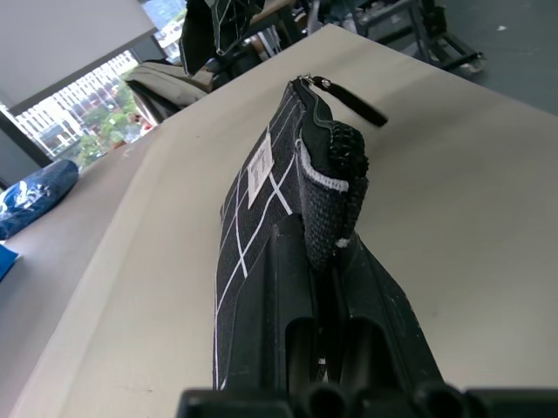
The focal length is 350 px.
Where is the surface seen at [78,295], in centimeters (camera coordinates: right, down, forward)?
(-17.7, 7.6, 30.3)

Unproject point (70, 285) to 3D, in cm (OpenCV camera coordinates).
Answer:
(-20.2, 7.2, 33.1)

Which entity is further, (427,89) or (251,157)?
(427,89)

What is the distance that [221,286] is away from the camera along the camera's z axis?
0.560ft

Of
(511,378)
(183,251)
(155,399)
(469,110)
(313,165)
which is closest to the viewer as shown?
(313,165)

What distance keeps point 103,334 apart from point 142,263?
0.068m

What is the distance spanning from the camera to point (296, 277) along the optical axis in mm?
68

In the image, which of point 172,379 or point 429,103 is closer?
point 172,379

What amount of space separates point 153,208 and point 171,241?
0.092 metres

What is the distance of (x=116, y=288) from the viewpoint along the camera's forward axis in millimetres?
282

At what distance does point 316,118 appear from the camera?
0.275ft

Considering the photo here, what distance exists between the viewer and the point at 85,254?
36.9cm

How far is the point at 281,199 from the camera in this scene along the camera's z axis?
0.136 m

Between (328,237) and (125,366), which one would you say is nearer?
(328,237)

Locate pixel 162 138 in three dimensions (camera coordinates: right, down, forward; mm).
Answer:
(-208, -130, 614)

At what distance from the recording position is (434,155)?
214 mm

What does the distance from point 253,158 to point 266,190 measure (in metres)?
0.041

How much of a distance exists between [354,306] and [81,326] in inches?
10.59

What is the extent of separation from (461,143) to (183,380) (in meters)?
0.211

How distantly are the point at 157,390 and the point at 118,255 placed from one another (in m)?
0.179

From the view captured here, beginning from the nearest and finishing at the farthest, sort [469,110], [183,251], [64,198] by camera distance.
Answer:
[469,110], [183,251], [64,198]

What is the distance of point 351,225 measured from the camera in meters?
0.067

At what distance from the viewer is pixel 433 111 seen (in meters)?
0.252
